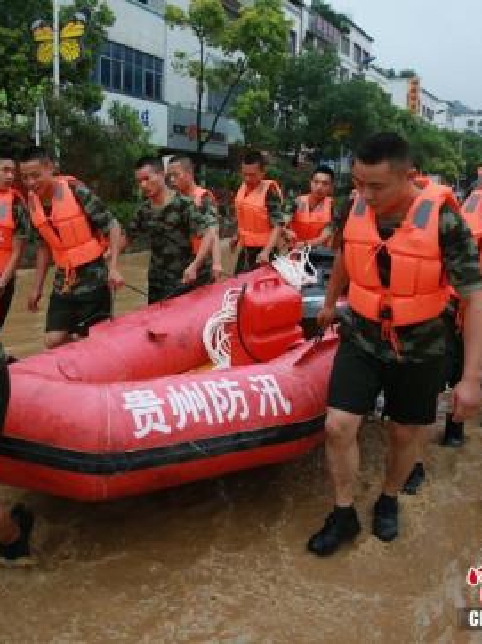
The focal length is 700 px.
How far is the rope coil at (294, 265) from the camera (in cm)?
440.6
